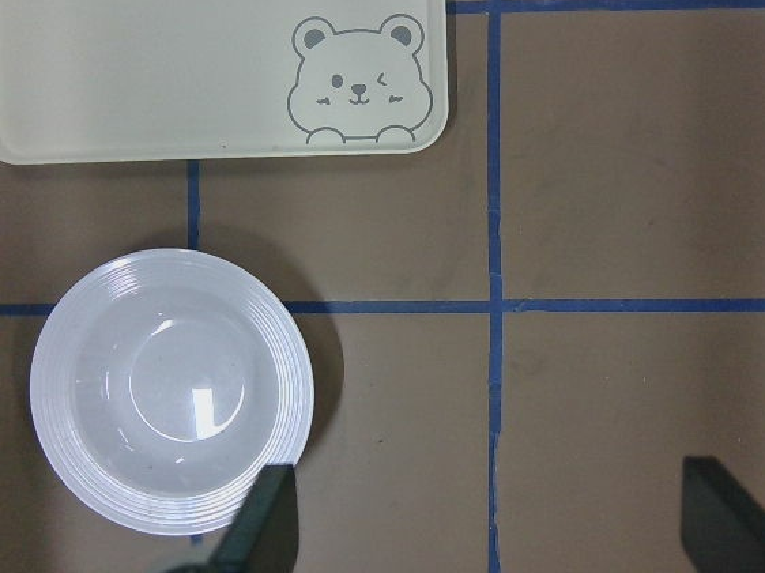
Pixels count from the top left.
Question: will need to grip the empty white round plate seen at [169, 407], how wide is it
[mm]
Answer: About 221 mm, judging by the image.

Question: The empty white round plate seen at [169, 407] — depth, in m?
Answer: I'd estimate 0.511 m.

